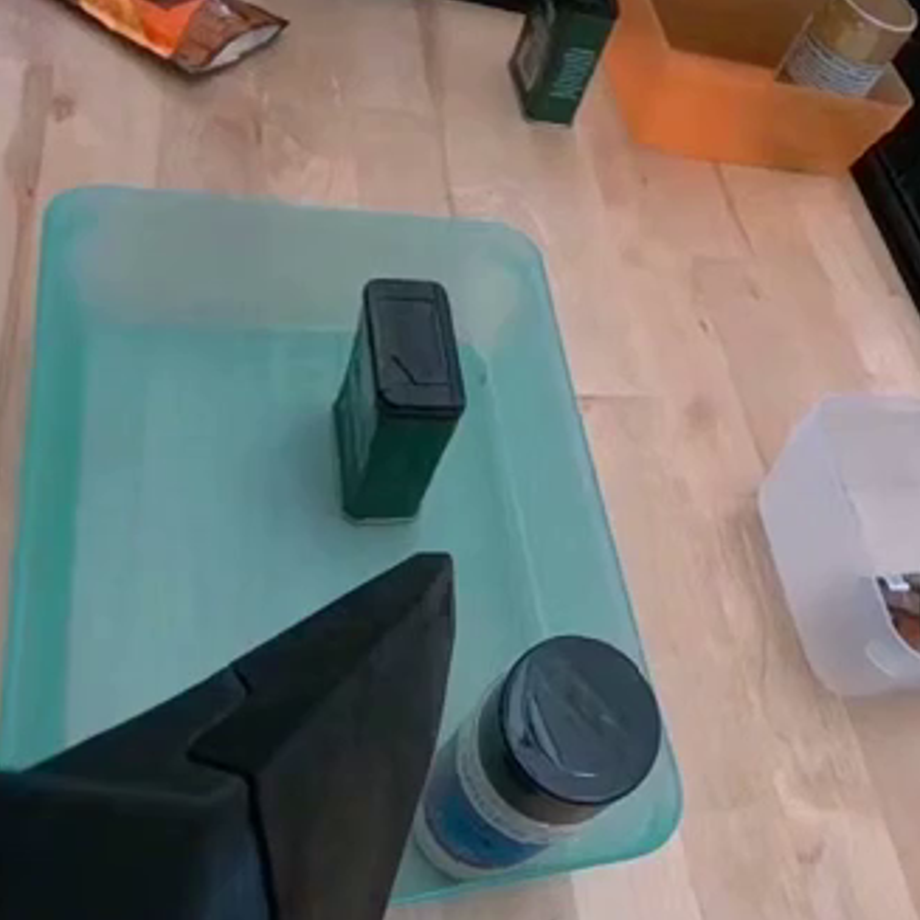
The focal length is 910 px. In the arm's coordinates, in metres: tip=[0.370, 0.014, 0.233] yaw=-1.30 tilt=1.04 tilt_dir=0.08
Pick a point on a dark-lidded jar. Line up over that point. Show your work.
Dark-lidded jar: pixel (552, 749)
Spot straight below the gripper: (403, 916)
Gap right in the picture ~ 0.018 m
Gap up in the picture ~ 0.021 m
Picture right, in the arm's axes = (cos(yaw), sin(yaw)) = (cos(-1.30), sin(-1.30)) = (0.267, -0.964)
Picture up, in the arm's axes = (-sin(yaw), cos(yaw)) = (0.964, 0.267)
Move = gap right * picture right + gap up * picture up = 0.018 * (0.267, -0.964) + 0.021 * (0.964, 0.267) = (0.025, -0.012) m
Target = tip + move = (0.370, 0.014) + (0.025, -0.012) = (0.395, 0.002) m
Distance to move = sqrt(0.025**2 + (-0.012)**2) = 0.028 m
Already lined up (within 0.02 m)? 0.028 >= 0.02, so no
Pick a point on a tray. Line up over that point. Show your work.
Tray: pixel (189, 547)
Spot straight below the gripper: (403, 916)
Gap right in the picture ~ -0.095 m
Gap up in the picture ~ 0.116 m
Picture right, in the arm's axes = (cos(yaw), sin(yaw)) = (cos(-1.30), sin(-1.30)) = (0.267, -0.964)
Picture up, in the arm's axes = (-sin(yaw), cos(yaw)) = (0.964, 0.267)
Move = gap right * picture right + gap up * picture up = -0.095 * (0.267, -0.964) + 0.116 * (0.964, 0.267) = (0.086, 0.123) m
Target = tip + move = (0.370, 0.014) + (0.086, 0.123) = (0.456, 0.137) m
Distance to move = sqrt(0.086**2 + 0.123**2) = 0.150 m
Already lined up (within 0.02 m)? 0.150 >= 0.02, so no
